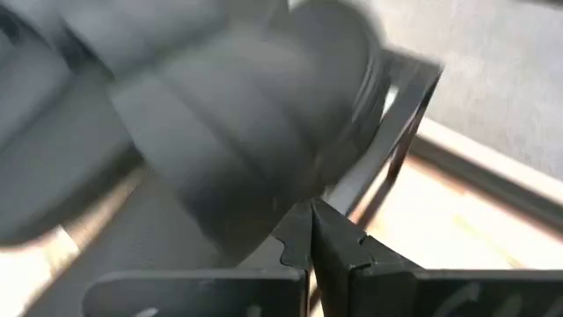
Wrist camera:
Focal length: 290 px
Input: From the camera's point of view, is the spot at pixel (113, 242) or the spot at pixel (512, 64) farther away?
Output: spot at pixel (512, 64)
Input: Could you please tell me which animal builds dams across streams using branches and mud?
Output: The beaver
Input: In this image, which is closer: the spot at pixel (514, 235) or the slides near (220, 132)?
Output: slides near (220, 132)
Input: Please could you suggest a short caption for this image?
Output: Gripper near dark slide sandals
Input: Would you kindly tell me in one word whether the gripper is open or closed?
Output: Closed
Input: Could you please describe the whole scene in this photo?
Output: A blurry, tilted close-up shows dark grey or black footwear that looks like slide sandals, resting on or beside a dark rack-like frame. The dark jaws of a gripper are visible along the bottom edge. Behind them are a grey surface at the upper right and a bright, pale area below it.
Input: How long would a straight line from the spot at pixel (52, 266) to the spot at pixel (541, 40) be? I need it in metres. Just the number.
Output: 1.798
